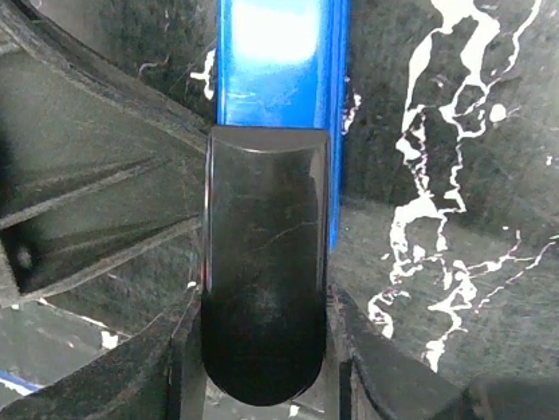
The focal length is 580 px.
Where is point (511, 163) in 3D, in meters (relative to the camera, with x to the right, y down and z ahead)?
(0.069, -0.014, 0.171)

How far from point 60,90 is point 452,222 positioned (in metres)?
0.12

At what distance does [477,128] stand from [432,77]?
0.02m

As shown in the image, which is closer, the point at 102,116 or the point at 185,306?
the point at 185,306

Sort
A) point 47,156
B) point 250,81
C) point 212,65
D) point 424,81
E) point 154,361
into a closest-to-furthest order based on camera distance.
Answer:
point 154,361
point 250,81
point 47,156
point 424,81
point 212,65

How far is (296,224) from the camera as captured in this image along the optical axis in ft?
0.39

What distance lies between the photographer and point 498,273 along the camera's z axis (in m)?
0.19

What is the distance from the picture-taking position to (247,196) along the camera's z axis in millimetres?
120

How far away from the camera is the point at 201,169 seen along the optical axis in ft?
0.56

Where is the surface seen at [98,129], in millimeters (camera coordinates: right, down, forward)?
(-46, -20, 150)

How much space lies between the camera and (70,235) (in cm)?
15.9

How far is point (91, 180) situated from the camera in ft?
0.50

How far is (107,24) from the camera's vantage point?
0.20 meters

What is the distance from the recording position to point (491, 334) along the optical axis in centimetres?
20.0

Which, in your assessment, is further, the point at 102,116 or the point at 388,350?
the point at 102,116

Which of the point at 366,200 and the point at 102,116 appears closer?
the point at 102,116

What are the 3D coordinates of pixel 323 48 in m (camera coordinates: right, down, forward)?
(0.009, -0.032, 0.116)

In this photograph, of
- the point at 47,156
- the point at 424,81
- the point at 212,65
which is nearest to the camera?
the point at 47,156

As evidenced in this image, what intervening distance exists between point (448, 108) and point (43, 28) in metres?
0.11

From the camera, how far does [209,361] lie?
128 millimetres

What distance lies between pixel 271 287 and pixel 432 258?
0.09m

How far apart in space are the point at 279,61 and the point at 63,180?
68 mm

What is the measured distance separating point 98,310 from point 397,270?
141mm
